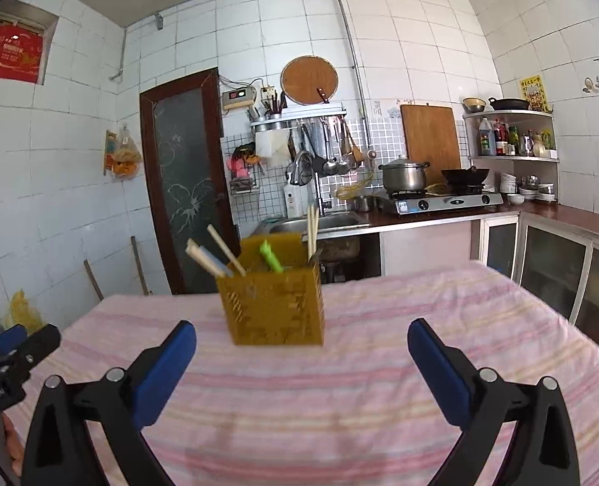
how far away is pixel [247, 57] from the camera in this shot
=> 1.411 metres
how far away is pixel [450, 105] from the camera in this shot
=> 1.466 metres
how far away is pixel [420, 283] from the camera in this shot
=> 0.498 metres
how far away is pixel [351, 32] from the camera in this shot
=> 1.349 metres
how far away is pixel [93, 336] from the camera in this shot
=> 0.415 metres
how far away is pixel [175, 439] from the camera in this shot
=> 0.210 metres
